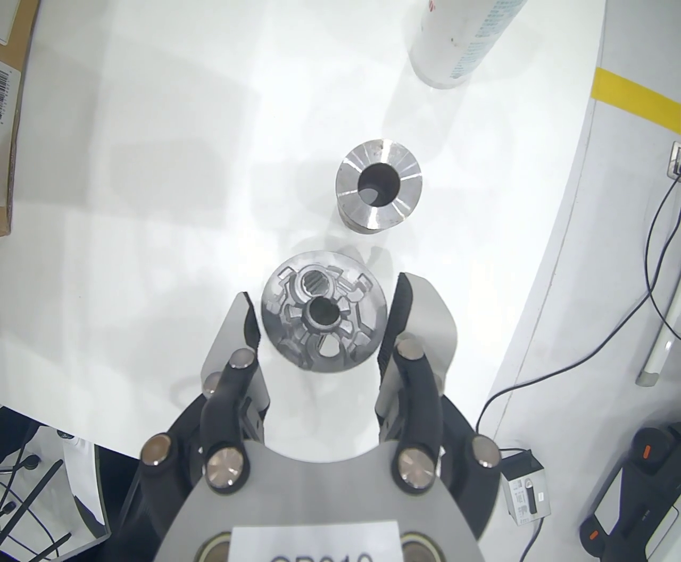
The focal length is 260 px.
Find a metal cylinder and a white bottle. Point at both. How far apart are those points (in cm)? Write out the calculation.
Metal cylinder: at (379, 182), depth ≈ 11.8 cm
White bottle: at (459, 32), depth ≈ 9.9 cm
Difference across the image ≈ 6.8 cm
Depth difference = 11.8 - 9.9 = 1.9 cm
Total distance = sqrt(difference across the image^2 + depth difference^2) = sqrt(6.8^2 + 1.9^2) = 7.1 cm
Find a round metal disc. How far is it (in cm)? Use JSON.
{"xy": [325, 309], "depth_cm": 9.9}
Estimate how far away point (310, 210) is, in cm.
16.0
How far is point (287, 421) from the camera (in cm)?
18.5
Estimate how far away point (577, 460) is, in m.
0.849
